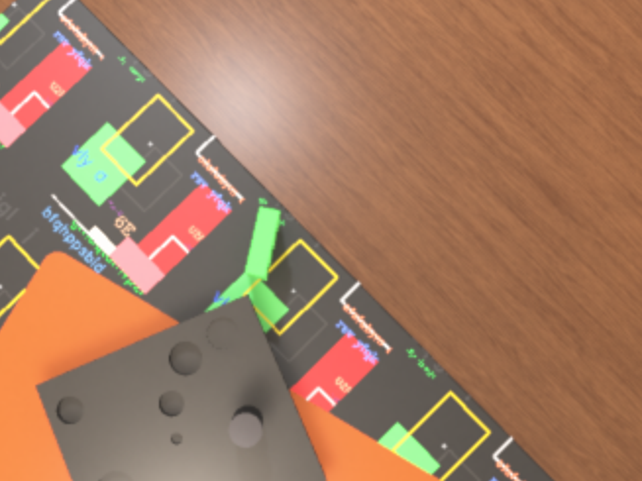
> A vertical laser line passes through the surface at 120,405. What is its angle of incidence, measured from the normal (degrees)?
0
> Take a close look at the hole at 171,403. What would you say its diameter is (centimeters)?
2.3
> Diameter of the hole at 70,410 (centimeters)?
2.5
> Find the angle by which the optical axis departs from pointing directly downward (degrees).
6
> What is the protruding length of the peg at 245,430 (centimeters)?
4.6
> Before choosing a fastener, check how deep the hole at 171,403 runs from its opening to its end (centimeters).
1.2
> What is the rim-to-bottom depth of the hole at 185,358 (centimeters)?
1.2
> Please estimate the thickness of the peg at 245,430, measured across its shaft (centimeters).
2.8
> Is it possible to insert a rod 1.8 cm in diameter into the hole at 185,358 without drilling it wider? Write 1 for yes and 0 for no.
1
